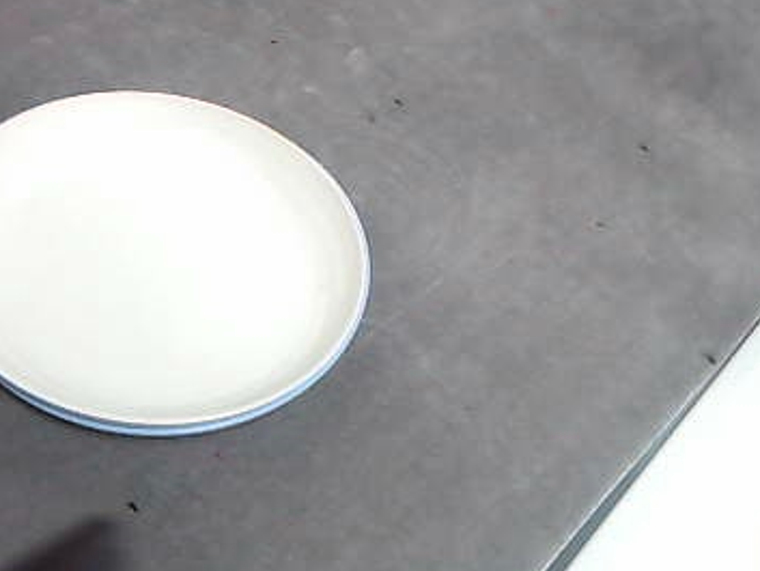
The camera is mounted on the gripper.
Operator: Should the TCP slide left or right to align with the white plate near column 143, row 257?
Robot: Left, that's it.
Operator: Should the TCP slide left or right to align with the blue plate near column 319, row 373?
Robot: Left, that's it.
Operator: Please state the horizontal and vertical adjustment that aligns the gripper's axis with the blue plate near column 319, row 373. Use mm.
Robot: The sideways and vertical offset from the gripper's axis to the blue plate near column 319, row 373 is 70 mm to the left and 131 mm down.
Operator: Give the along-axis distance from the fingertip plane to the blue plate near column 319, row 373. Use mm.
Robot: Close to 335 mm.
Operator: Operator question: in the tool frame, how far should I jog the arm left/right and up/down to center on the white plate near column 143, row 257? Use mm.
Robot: Go 163 mm to the left and 82 mm down.
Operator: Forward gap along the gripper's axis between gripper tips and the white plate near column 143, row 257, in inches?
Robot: That'd be 15 in.
